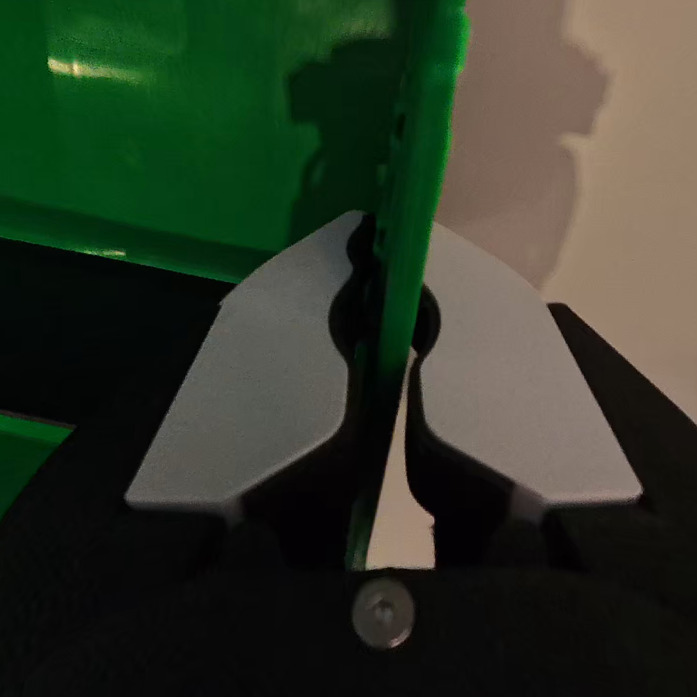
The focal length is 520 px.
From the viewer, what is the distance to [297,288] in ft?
0.333

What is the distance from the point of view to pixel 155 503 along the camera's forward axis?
0.233 feet

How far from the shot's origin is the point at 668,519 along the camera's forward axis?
0.064m

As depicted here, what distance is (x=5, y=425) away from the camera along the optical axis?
27.9 centimetres

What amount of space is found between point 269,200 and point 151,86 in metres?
0.052

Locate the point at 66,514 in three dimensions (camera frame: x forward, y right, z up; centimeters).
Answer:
(7.1, -3.3, -1.8)

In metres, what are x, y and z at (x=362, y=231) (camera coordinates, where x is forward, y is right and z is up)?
(0.118, 0.003, 0.029)

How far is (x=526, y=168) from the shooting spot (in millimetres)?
157

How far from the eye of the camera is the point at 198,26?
148 millimetres

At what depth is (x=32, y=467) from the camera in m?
0.274

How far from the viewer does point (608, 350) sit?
8.5 centimetres

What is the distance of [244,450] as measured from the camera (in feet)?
0.248

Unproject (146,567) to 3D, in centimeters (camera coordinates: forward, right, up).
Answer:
(6.6, -2.2, -2.3)

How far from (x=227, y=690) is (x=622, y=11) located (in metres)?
0.166
